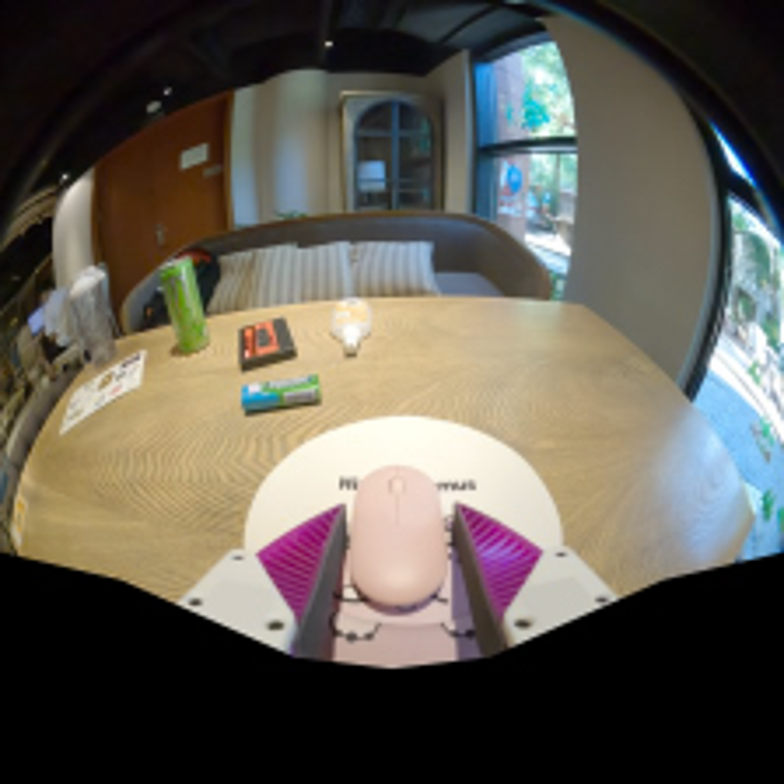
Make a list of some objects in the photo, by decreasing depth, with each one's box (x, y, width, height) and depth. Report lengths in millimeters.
glass door cabinet: [343, 94, 98, 116], 1849 mm
brown sofa: [119, 210, 431, 122], 1294 mm
striped cushion: [206, 245, 92, 70], 1177 mm
striped cushion: [354, 242, 87, 56], 1135 mm
striped cushion: [256, 242, 98, 66], 1123 mm
black red cassette tape: [238, 318, 60, 53], 395 mm
green can: [161, 256, 49, 98], 349 mm
green blue battery pack: [242, 374, 80, 39], 287 mm
round white mouse pad: [245, 416, 319, 137], 232 mm

